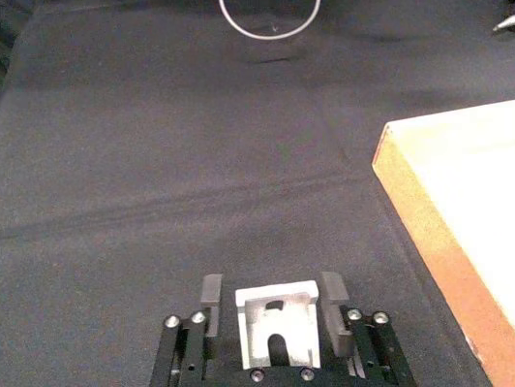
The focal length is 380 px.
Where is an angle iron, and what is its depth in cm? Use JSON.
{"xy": [274, 321], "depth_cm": 18.4}
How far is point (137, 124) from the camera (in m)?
0.284
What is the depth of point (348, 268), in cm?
21.2
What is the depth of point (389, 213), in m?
0.234
